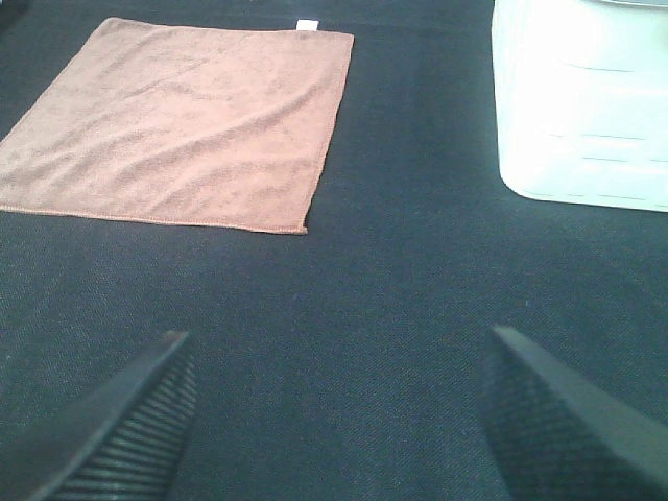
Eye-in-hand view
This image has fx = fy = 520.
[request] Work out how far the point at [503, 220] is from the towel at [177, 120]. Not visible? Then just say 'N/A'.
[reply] 344 millimeters
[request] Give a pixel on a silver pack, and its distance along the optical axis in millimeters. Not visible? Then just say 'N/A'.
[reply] N/A
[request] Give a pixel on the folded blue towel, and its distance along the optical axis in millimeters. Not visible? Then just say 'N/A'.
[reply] N/A
